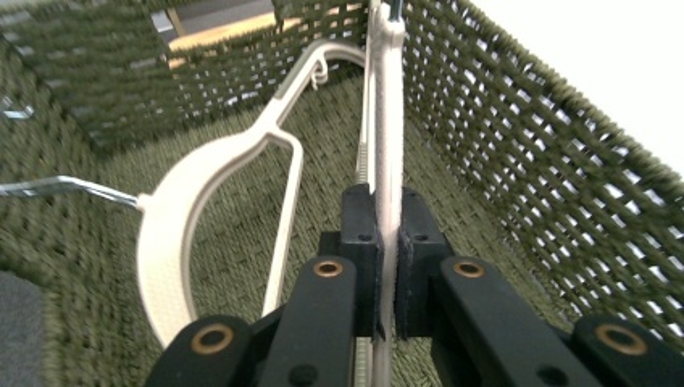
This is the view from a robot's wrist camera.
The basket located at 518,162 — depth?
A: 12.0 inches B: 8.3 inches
B
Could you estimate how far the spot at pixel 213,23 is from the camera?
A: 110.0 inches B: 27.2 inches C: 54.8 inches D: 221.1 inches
C
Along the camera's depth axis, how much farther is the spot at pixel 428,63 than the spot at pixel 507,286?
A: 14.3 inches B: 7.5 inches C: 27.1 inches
B
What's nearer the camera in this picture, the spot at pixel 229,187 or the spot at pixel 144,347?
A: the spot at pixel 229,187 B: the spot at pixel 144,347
B
